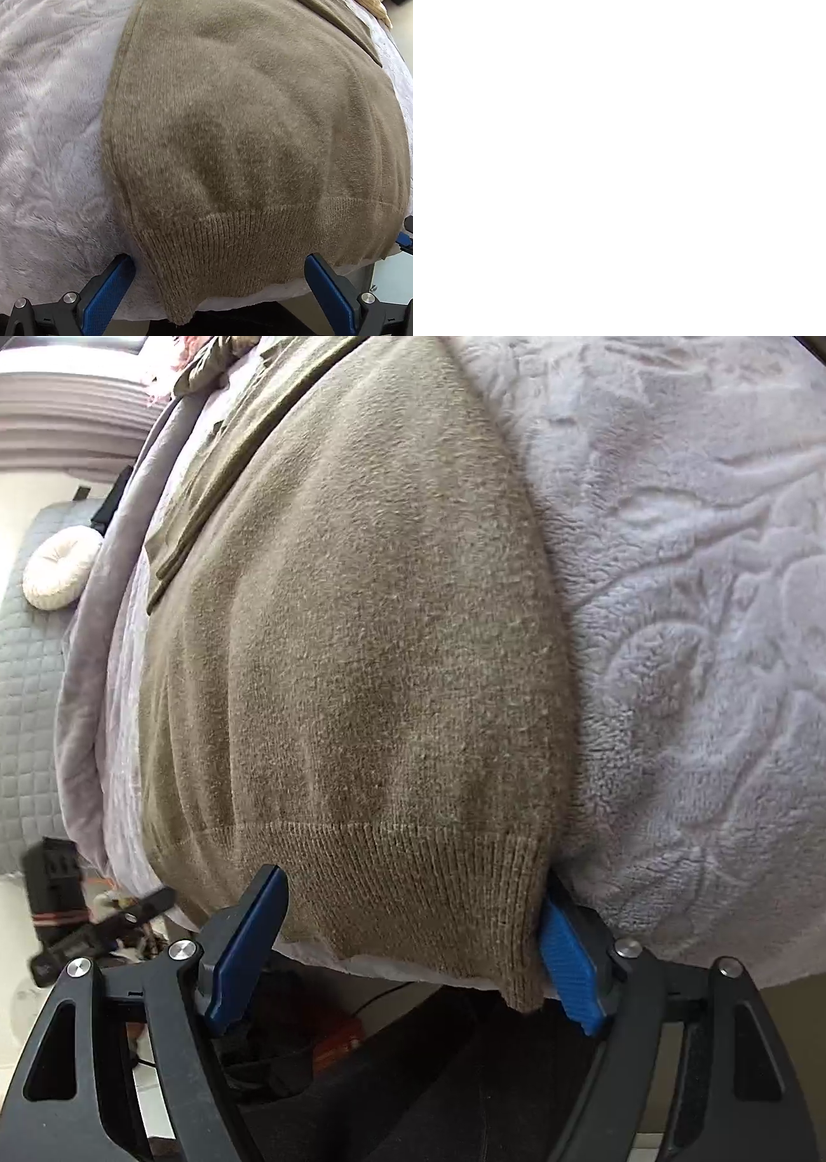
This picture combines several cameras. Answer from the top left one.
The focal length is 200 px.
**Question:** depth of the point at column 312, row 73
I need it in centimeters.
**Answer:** 11.9

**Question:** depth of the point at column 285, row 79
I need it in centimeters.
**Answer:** 11.2

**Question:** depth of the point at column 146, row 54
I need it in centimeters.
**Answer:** 10.2

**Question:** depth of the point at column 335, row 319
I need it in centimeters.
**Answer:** 5.6

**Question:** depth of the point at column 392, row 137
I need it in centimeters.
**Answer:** 14.8

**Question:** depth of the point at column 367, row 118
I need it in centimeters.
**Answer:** 13.1

